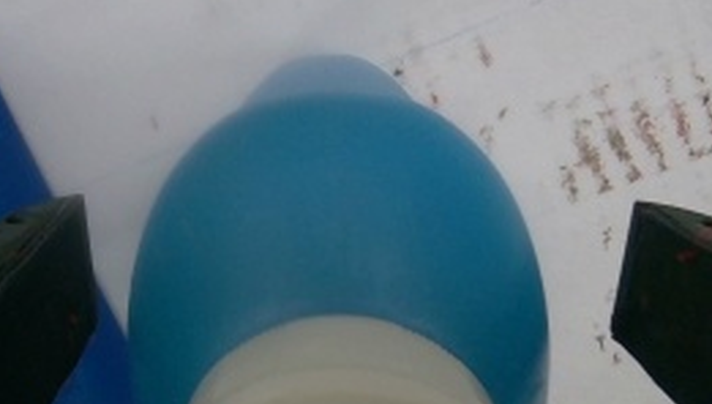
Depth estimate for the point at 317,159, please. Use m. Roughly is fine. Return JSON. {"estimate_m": 0.06}
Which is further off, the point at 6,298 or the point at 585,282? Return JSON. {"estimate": "point at 585,282"}
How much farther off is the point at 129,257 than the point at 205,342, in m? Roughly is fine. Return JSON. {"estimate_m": 0.17}
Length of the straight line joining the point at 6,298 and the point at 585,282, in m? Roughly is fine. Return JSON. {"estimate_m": 0.22}
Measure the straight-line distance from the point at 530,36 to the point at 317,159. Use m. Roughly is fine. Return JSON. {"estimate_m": 0.18}
